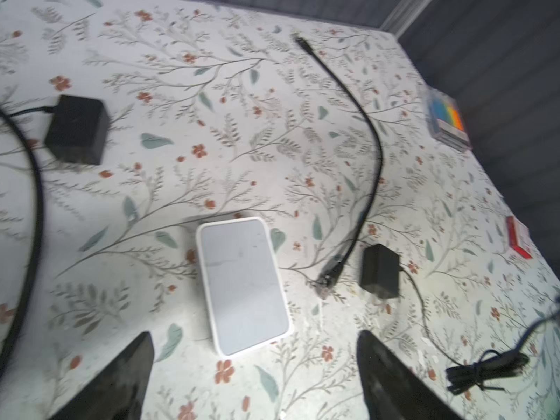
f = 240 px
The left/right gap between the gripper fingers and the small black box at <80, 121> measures 14.2 cm left.
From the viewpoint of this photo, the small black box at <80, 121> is 19.6 cm away.
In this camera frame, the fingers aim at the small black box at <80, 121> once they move up.
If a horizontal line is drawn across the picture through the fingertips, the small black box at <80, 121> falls above it.
